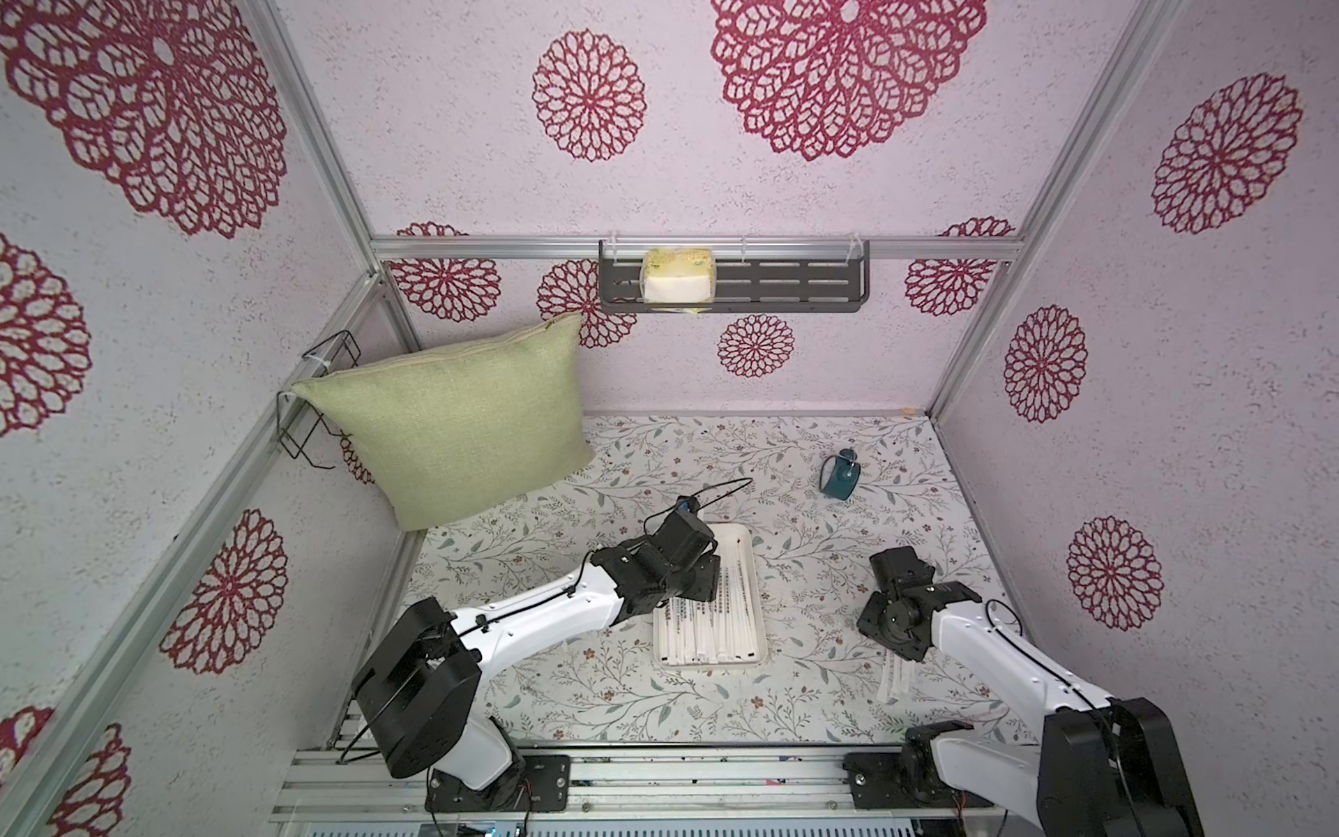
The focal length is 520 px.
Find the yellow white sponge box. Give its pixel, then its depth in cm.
(680, 280), 92.1 cm
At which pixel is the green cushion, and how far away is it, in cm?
(498, 416), 83.4 cm
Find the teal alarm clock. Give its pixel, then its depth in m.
(846, 469), 1.023 m
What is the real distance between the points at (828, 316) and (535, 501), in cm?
73.5
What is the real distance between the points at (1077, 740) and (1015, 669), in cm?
9.1
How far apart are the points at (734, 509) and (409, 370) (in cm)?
64.7
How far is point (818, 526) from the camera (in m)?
1.048
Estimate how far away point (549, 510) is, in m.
1.070
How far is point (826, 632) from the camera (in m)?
0.905
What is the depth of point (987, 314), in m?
1.050
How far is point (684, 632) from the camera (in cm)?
89.3
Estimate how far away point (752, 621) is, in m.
0.903
